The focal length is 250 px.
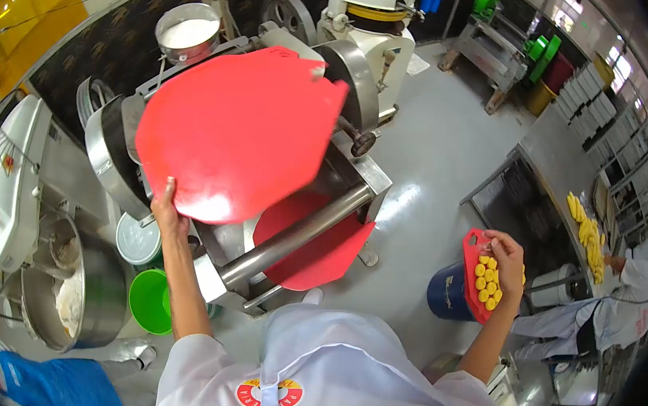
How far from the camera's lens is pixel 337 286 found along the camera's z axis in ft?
4.29

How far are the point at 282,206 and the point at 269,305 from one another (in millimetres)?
675

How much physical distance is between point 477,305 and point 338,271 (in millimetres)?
689

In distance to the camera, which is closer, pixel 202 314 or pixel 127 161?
pixel 202 314

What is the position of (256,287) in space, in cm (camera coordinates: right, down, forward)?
(-28.5, 37.1, 99.1)

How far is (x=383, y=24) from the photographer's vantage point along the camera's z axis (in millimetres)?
1086

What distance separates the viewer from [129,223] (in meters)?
0.87

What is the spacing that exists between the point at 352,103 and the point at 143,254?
1034mm

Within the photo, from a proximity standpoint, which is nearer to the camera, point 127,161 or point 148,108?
point 148,108

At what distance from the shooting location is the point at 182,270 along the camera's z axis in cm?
39.0

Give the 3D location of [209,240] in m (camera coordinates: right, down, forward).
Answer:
(-0.519, 0.177, 1.022)

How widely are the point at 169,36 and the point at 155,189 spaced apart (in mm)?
659

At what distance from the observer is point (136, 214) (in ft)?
1.98

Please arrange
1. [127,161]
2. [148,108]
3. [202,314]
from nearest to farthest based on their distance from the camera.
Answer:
[202,314] → [148,108] → [127,161]

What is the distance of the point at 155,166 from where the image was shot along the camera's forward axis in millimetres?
413

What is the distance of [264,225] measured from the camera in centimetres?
106.4

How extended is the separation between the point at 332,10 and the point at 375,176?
0.96 metres

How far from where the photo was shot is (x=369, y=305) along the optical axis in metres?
1.13

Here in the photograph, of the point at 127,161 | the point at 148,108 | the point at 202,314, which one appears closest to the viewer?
the point at 202,314

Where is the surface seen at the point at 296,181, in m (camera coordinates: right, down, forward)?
(-0.055, -0.043, 0.485)

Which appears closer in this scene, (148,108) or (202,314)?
(202,314)

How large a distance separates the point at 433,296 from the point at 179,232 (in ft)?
4.55

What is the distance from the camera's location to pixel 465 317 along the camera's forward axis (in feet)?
3.73
